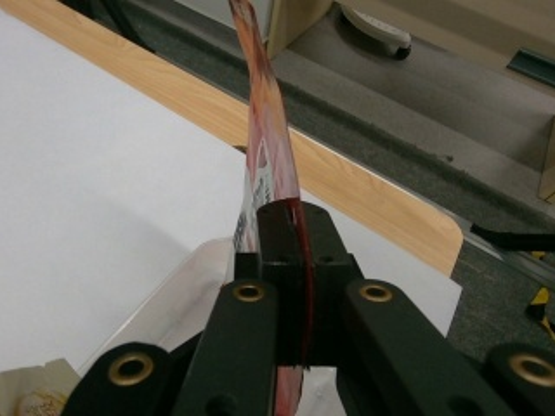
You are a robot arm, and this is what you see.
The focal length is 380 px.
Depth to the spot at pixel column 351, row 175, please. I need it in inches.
17.2 inches
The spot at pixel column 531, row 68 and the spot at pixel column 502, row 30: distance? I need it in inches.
5.5 inches
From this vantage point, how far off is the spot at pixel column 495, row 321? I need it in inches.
41.4 inches
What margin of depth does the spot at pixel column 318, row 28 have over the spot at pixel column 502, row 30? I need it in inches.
26.2 inches
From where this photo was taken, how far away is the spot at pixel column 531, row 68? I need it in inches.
43.3 inches
